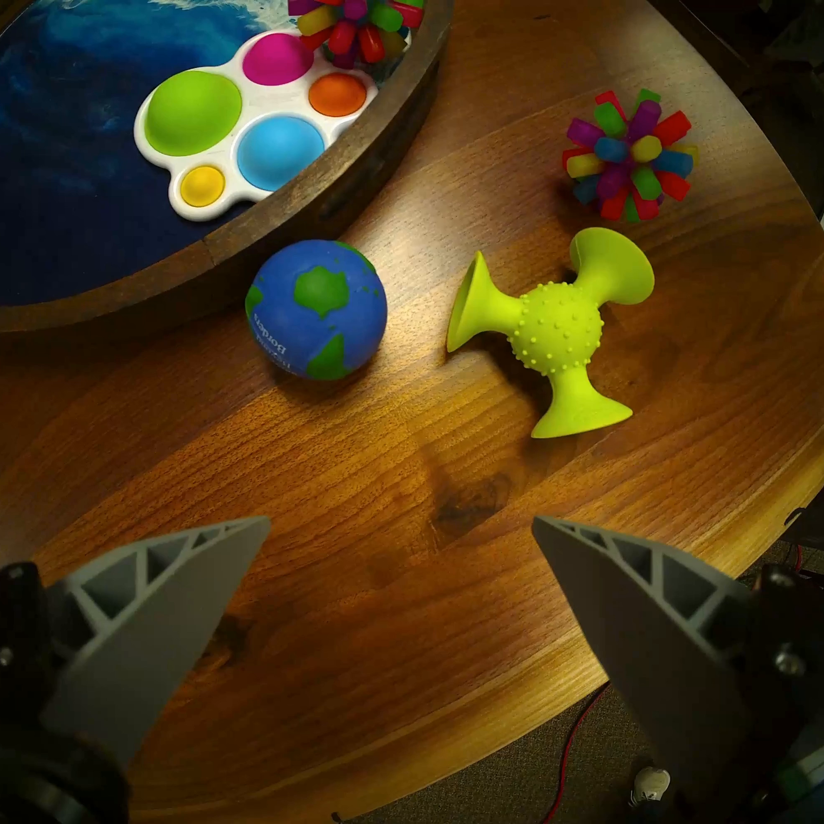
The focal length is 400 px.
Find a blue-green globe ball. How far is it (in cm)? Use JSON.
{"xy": [317, 310], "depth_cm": 16.2}
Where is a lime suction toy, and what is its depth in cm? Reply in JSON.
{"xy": [553, 327], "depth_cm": 18.9}
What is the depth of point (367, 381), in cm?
22.3
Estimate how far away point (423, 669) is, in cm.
21.9
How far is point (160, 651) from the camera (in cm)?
6.8
